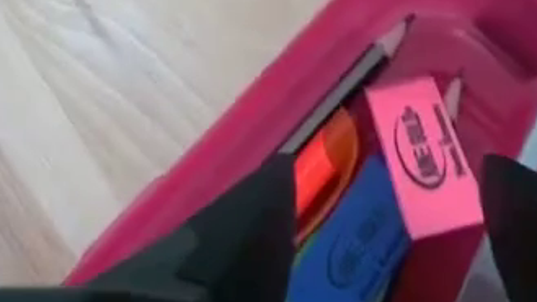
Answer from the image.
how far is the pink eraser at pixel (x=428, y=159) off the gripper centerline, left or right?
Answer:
Right by 0.011 meters.
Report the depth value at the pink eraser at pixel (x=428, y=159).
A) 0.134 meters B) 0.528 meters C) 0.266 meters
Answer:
A)
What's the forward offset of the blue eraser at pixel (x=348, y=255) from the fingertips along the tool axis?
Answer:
0.016 meters.
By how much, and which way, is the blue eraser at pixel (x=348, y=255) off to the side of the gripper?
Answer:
Left by 0.009 meters.
